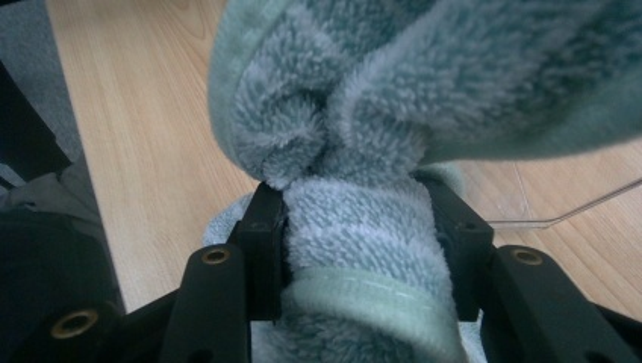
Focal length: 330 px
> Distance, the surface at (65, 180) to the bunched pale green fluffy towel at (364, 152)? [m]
It's about 0.338 metres.
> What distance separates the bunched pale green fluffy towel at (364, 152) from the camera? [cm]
Looks like 7.7 centimetres.
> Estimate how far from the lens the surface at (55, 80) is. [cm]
Looks like 102.6 centimetres.
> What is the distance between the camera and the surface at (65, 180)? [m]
0.306 metres or so.
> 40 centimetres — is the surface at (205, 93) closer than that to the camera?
yes
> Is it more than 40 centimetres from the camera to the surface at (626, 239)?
no
